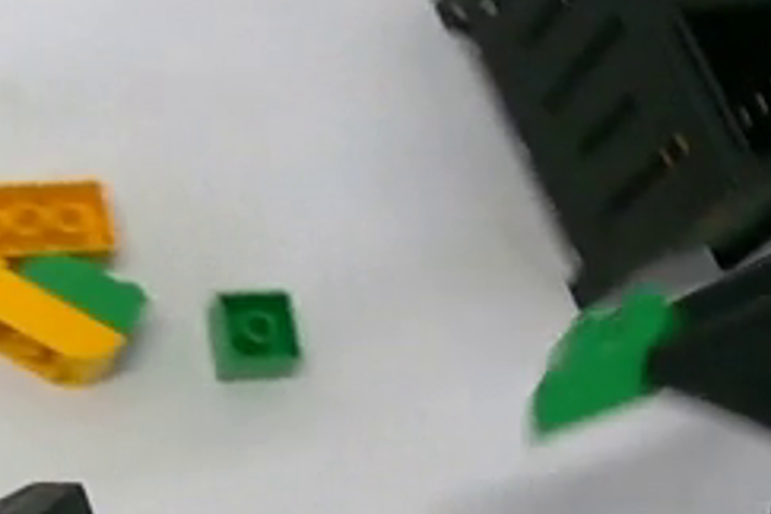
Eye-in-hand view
Query: Suppose the image is a map with north at the top. Is the orange brick at (26, 217) north of the flat green brick at (255, 334)?
Result: yes
Query: Reading the photo as a north-up map, which of the orange brick at (26, 217) or the yellow brick at (26, 322) would you reach first when walking in from its northern edge?
Result: the orange brick
Query: Which side should I shove the yellow brick at (26, 322) from, left or right, so it slides out of the frame across the closer side edge?
Result: right
Query: Interpolating halfway from the flat green brick at (255, 334) toward the orange brick at (26, 217), is the new point to the right or left of where you started?
Result: left
Query: If a cloth is pulled across the picture starting from the right edge, which gets covered first: the flat green brick at (255, 334) or the yellow brick at (26, 322)?
Result: the flat green brick
